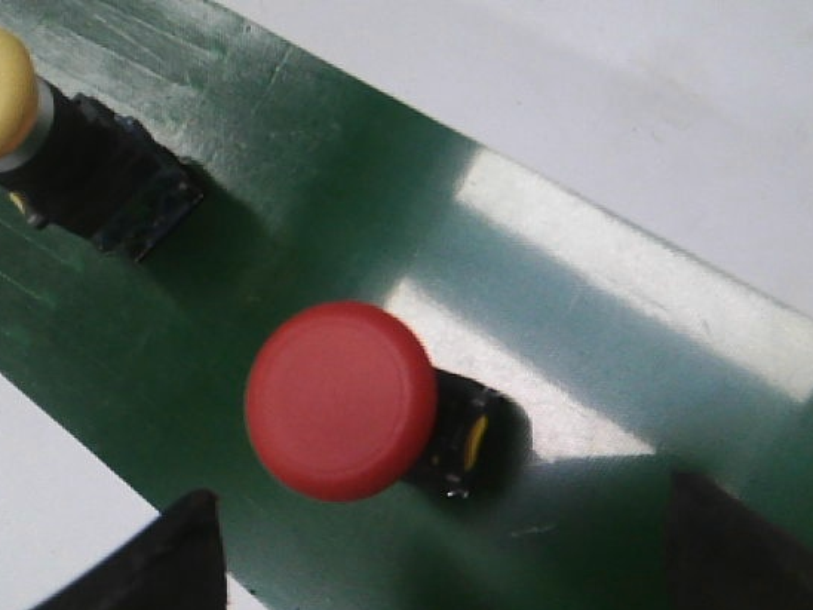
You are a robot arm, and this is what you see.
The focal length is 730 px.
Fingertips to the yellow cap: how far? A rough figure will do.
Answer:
15 cm
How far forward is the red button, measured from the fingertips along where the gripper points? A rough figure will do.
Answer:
2 cm
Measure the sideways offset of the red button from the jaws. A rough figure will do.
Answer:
2 cm left
